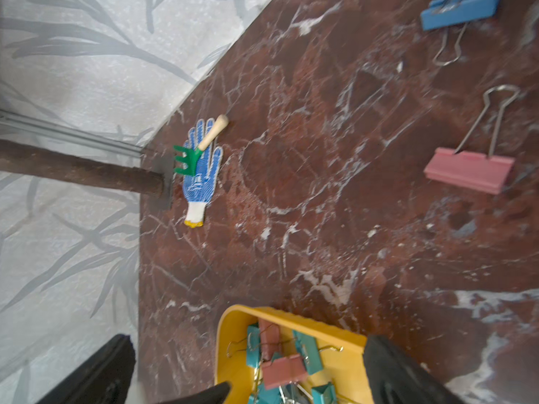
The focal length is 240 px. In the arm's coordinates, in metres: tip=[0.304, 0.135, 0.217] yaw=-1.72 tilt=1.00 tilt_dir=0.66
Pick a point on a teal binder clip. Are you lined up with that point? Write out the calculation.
Teal binder clip: pixel (254, 332)
Going straight down, the gripper lands at: (412, 288)
Offset right in the image ≈ -0.192 m
Offset up in the image ≈ -0.076 m
Image right, in the arm's axes = (cos(yaw), sin(yaw)) = (cos(-1.72), sin(-1.72)) = (-0.149, -0.989)
Image up, in the arm's axes = (-sin(yaw), cos(yaw)) = (0.989, -0.149)
Move = offset right · image right + offset up · image up = -0.192 · (-0.149, -0.989) + (-0.076) · (0.989, -0.149) = (-0.047, 0.201) m
Goal = tip + move = (0.304, 0.135) + (-0.047, 0.201) = (0.257, 0.336) m
Distance to move = √((-0.047)² + 0.201²) = 0.206 m
Lined up (within 0.02 m)? 0.206 ≥ 0.02, so no
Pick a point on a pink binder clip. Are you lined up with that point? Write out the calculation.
Pink binder clip: pixel (470, 170)
Going straight down, the gripper lands at: (412, 288)
Offset right in the image ≈ 0.052 m
Offset up in the image ≈ 0.096 m
Image right, in the arm's axes = (cos(yaw), sin(yaw)) = (cos(-1.72), sin(-1.72)) = (-0.149, -0.989)
Image up, in the arm's axes = (-sin(yaw), cos(yaw)) = (0.989, -0.149)
Move = offset right · image right + offset up · image up = 0.052 · (-0.149, -0.989) + 0.096 · (0.989, -0.149) = (0.087, -0.066) m
Goal = tip + move = (0.304, 0.135) + (0.087, -0.066) = (0.391, 0.069) m
Distance to move = √(0.087² + (-0.066)²) = 0.109 m
Lined up (within 0.02 m)? 0.109 ≥ 0.02, so no
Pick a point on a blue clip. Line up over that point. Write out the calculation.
Blue clip: pixel (473, 4)
Going straight down, the gripper lands at: (412, 288)
Offset right in the image ≈ 0.068 m
Offset up in the image ≈ 0.229 m
Image right, in the arm's axes = (cos(yaw), sin(yaw)) = (cos(-1.72), sin(-1.72)) = (-0.149, -0.989)
Image up, in the arm's axes = (-sin(yaw), cos(yaw)) = (0.989, -0.149)
Move = offset right · image right + offset up · image up = 0.068 · (-0.149, -0.989) + 0.229 · (0.989, -0.149) = (0.216, -0.101) m
Goal = tip + move = (0.304, 0.135) + (0.216, -0.101) = (0.520, 0.034) m
Distance to move = √(0.216² + (-0.101)²) = 0.238 m
Already lined up (within 0.02 m)? 0.238 ≥ 0.02, so no
